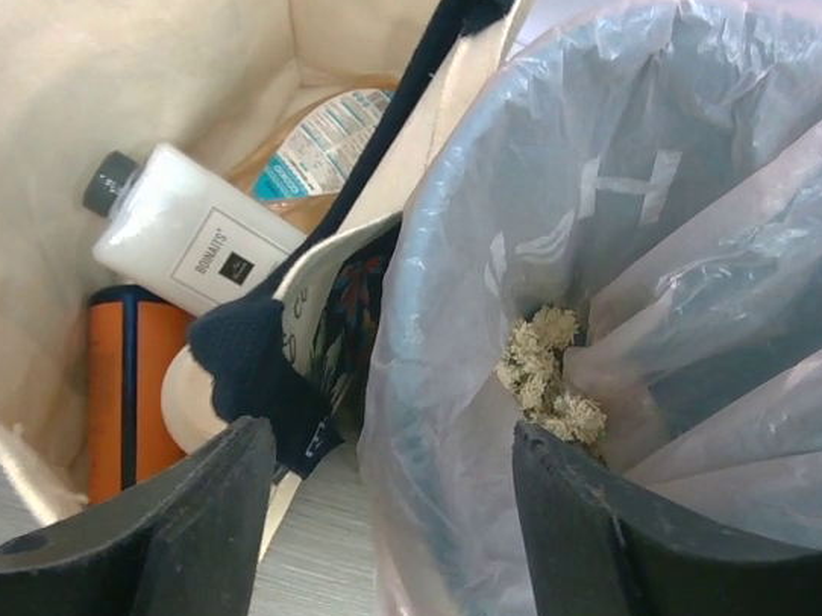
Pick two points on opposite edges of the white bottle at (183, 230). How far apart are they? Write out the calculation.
Physical size ≈ 7.2 cm
Edges: (147, 288), (218, 177)
Size in the image = √((218 - 147)² + (288 - 177)²) = 132 px
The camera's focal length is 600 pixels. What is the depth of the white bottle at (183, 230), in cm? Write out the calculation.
Distance = focal length · physical size / size in the image = 600 · 7.2 / 132 = 32.7 cm
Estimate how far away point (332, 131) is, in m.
0.397
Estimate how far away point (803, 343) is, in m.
0.262
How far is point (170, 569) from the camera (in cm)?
8.1
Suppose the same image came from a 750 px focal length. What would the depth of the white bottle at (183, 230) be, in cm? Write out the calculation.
Distance = focal length · physical size / size in the image = 750 · 7.2 / 132 = 40.9 cm
